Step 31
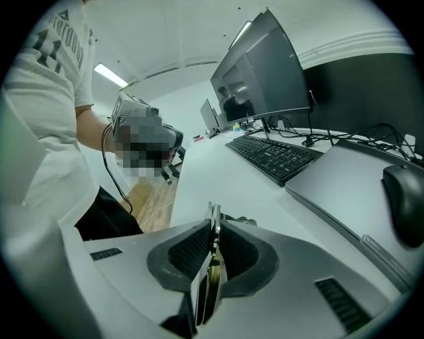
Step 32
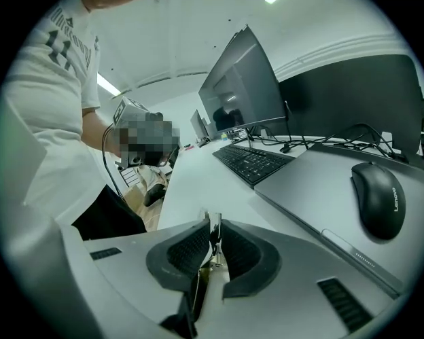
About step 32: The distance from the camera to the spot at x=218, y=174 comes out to 0.3 meters.
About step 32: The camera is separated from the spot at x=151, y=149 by 0.2 meters.
